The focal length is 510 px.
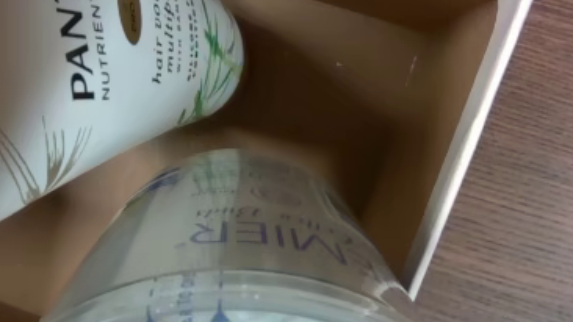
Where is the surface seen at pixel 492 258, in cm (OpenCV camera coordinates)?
(8.9, 4.3, 22.6)

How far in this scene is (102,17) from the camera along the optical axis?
3.29 inches

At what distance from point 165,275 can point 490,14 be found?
0.315ft

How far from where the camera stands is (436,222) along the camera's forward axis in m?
0.122

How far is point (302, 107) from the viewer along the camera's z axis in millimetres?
221

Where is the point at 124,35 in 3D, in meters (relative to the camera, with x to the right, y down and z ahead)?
(-0.029, -0.023, 0.091)

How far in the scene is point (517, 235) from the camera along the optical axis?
0.224 meters

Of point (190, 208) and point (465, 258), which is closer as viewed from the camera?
point (190, 208)

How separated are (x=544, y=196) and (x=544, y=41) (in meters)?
0.063

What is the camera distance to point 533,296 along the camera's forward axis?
22.7cm

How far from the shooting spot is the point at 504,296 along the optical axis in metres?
0.228

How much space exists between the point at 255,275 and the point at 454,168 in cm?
6.6

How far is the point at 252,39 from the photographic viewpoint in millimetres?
218

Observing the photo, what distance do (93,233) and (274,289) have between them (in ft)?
0.624

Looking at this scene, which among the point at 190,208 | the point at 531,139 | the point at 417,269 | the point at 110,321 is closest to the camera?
the point at 110,321

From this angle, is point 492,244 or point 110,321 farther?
point 492,244

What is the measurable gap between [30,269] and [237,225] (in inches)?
7.55

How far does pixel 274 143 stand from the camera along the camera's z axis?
0.223 m

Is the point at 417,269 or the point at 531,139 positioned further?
the point at 531,139

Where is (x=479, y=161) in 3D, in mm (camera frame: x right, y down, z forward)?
(80, 1, 221)

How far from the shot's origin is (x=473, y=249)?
0.741 feet

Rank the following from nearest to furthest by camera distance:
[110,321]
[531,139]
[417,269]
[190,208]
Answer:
[110,321]
[190,208]
[417,269]
[531,139]

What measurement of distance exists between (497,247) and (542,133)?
0.051 metres
